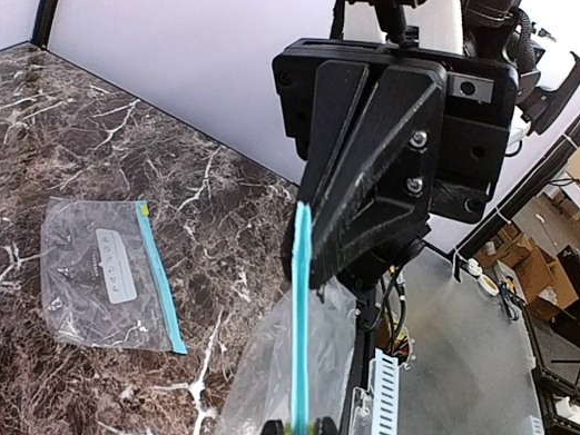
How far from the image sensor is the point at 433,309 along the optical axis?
23.87 inches

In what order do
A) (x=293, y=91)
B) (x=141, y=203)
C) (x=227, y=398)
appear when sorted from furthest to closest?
(x=141, y=203) > (x=227, y=398) > (x=293, y=91)

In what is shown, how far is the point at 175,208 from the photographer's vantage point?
481mm

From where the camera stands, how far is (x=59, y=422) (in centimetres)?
23.8

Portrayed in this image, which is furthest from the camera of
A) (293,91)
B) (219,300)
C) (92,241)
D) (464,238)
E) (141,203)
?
(464,238)

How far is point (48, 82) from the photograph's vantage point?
529 millimetres

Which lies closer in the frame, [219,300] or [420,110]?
[420,110]

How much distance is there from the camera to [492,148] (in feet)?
0.444

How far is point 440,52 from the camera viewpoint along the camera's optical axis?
137 mm

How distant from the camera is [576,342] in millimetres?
2762

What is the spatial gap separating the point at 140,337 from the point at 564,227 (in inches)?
187.81

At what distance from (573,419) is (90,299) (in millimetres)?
879

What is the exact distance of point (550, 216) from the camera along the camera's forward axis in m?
3.733

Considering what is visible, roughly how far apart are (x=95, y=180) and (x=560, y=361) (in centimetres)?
335.9

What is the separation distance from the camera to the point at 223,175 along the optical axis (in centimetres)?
58.5

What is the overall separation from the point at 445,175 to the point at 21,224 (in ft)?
1.327

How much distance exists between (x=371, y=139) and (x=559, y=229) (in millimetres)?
4626

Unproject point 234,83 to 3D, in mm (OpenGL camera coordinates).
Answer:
(-100, 241, -657)

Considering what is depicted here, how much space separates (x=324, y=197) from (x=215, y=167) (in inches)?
19.76

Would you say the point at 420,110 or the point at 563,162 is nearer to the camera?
the point at 420,110

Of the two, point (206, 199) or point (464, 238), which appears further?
point (464, 238)

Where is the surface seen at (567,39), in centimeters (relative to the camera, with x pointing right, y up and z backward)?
(46.2, 30.4, -47.5)

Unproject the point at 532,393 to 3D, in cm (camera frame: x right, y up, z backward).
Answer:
(47.0, -33.5, -57.9)
